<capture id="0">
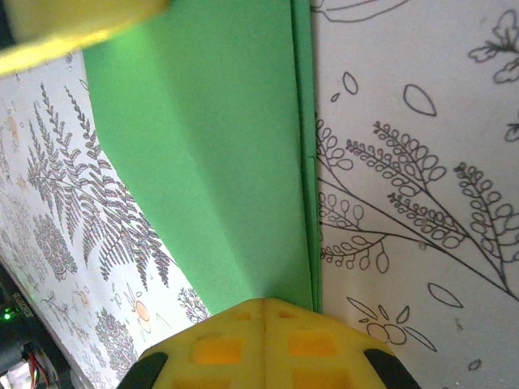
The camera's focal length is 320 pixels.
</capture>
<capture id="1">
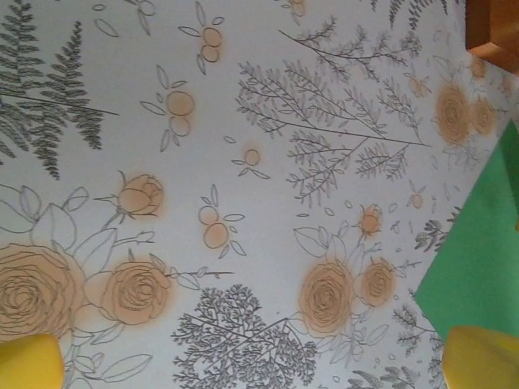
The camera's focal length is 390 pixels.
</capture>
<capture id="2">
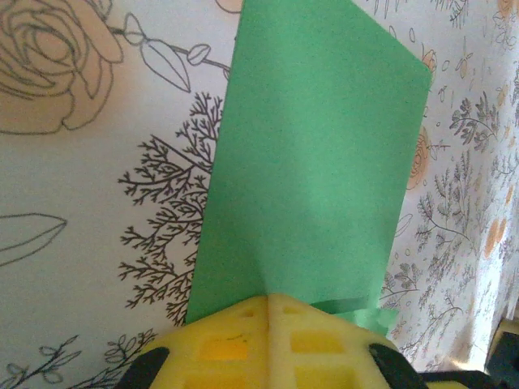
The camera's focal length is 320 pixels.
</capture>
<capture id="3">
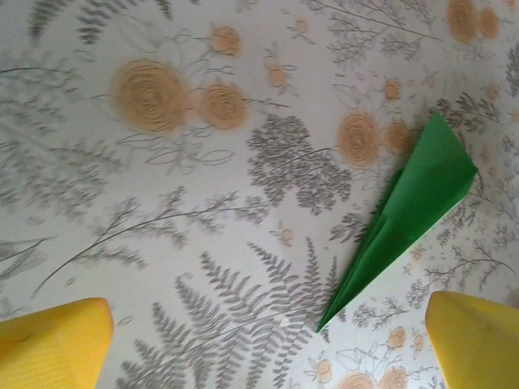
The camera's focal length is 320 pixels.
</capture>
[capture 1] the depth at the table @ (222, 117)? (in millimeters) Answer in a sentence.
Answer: The estimated depth of the table @ (222, 117) from the camera is 184 mm.
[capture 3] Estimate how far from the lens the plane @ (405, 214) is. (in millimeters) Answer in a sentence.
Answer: The plane @ (405, 214) appears at a camera distance of 246 mm.
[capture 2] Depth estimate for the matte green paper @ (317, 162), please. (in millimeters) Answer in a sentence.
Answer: Seen from the camera, the matte green paper @ (317, 162) lies at a depth of 97 mm.
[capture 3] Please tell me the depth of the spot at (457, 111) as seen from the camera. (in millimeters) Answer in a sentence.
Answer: Relative to the camera, the spot at (457, 111) sits at a depth of 286 mm.
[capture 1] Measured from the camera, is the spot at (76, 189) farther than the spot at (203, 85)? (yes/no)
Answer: no
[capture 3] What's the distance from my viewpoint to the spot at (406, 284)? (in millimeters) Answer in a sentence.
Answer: Seen from the camera, the spot at (406, 284) lies at a depth of 258 mm.
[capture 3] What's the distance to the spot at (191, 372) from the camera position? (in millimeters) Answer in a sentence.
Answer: Looking through the camera, the spot at (191, 372) is about 181 mm away.
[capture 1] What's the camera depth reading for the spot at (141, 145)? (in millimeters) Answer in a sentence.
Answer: The distance between the lens and the spot at (141, 145) is 162 mm.
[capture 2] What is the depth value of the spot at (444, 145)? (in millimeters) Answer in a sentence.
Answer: The spot at (444, 145) has a depth from the camera of 170 mm.
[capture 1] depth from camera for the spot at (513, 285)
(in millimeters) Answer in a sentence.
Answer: The distance from the camera to the spot at (513, 285) is 332 mm.
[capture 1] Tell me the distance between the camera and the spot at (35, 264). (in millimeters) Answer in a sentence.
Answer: The spot at (35, 264) has a depth from the camera of 138 mm.
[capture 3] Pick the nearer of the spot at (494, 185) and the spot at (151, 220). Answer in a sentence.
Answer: Between the spot at (151, 220) and the spot at (494, 185), the nearer to the camera turns out to be the spot at (151, 220).
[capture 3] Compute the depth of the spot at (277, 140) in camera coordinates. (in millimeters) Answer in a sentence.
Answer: The distance from the camera to the spot at (277, 140) comes out to 205 mm.
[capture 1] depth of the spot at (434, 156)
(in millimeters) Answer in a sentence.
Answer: From where the picture was taken, the spot at (434, 156) is about 276 mm away.
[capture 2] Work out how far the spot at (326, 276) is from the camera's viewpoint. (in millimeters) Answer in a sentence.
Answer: Seen from the camera, the spot at (326, 276) lies at a depth of 113 mm.
